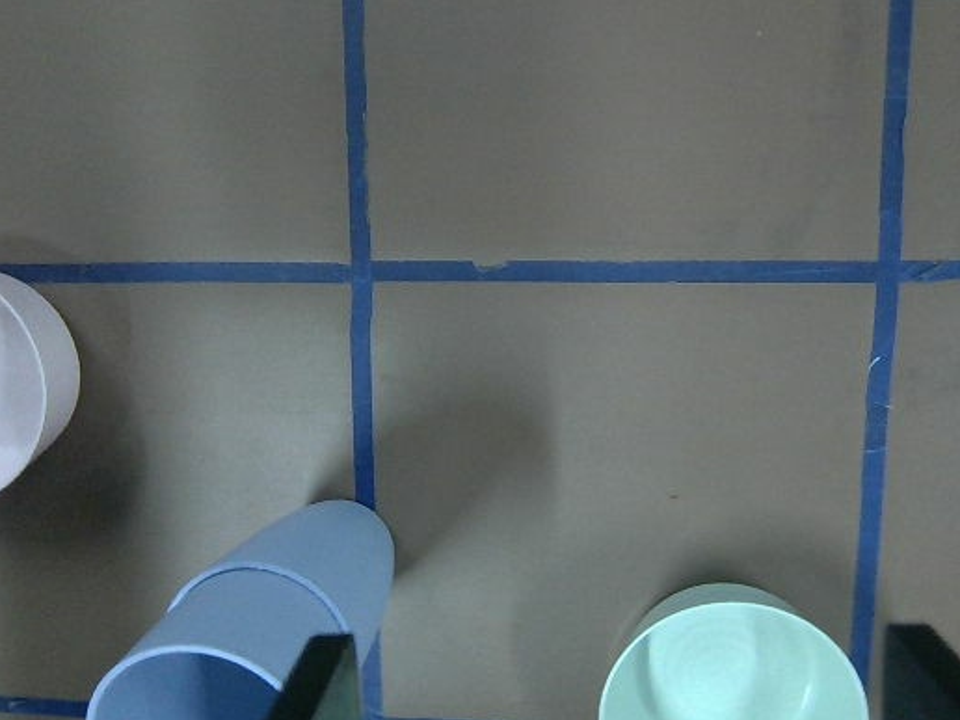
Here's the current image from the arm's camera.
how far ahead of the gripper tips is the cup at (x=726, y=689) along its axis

About 25.6 centimeters.

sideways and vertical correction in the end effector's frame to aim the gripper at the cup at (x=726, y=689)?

It's 7.4 centimeters to the right and 14.2 centimeters down.

